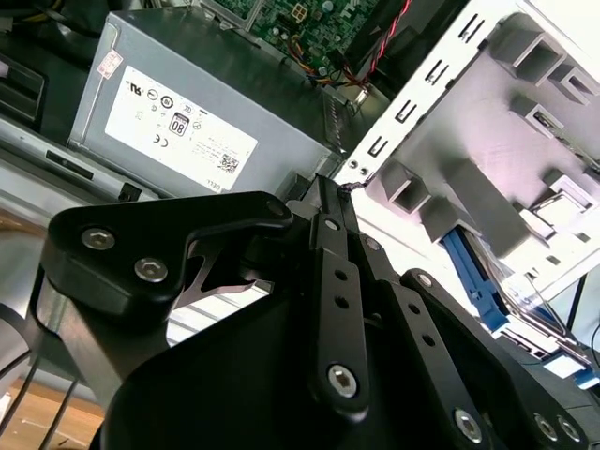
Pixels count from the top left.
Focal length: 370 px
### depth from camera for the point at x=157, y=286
71 mm

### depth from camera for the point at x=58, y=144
207 mm

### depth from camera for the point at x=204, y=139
207 mm

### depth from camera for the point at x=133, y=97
196 mm

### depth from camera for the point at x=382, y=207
403 mm

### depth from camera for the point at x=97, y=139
209 mm

